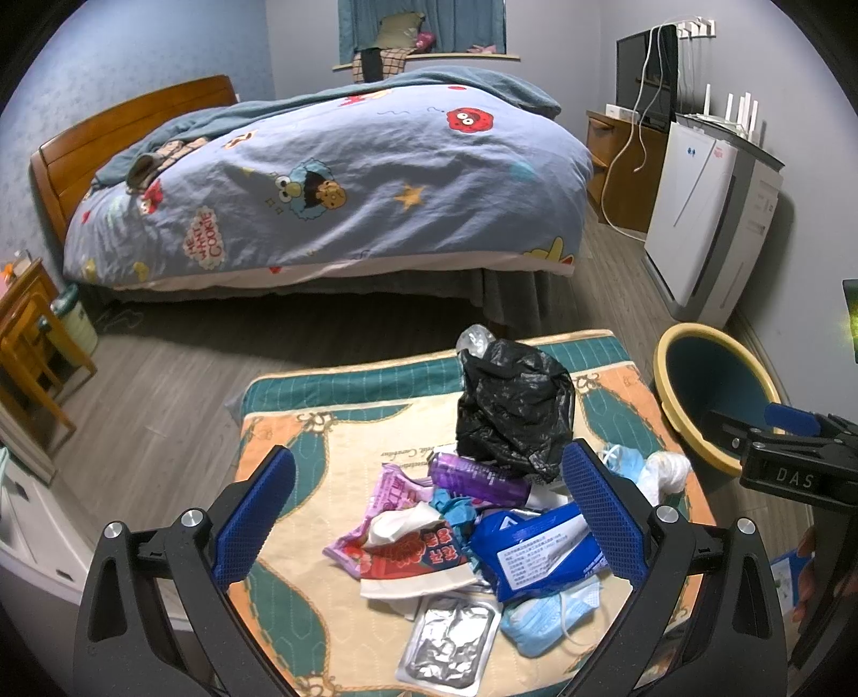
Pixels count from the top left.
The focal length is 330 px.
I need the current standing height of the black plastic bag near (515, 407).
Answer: Approx. 8.5 centimetres.
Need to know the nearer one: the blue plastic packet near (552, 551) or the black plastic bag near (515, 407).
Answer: The blue plastic packet.
